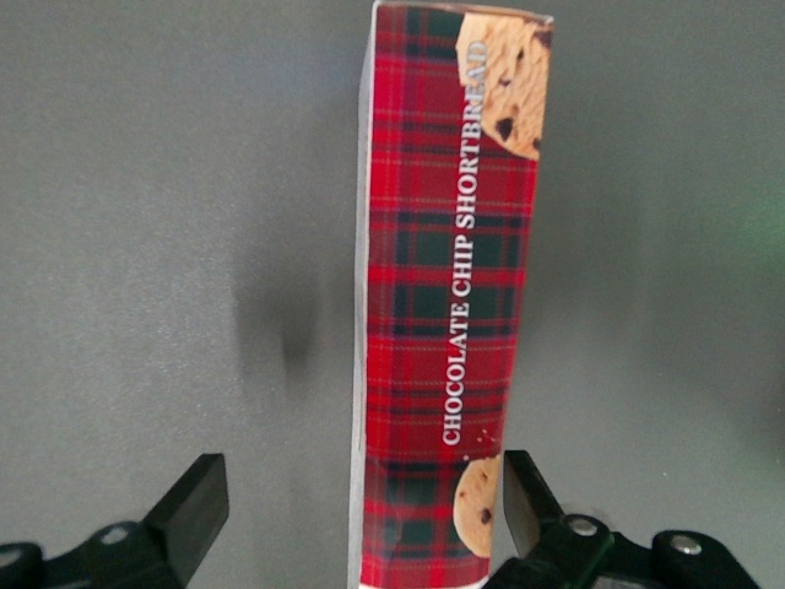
delta to the red box @ (449, 319) (gripper frame): Right 24 mm, then up 57 mm, then back 47 mm
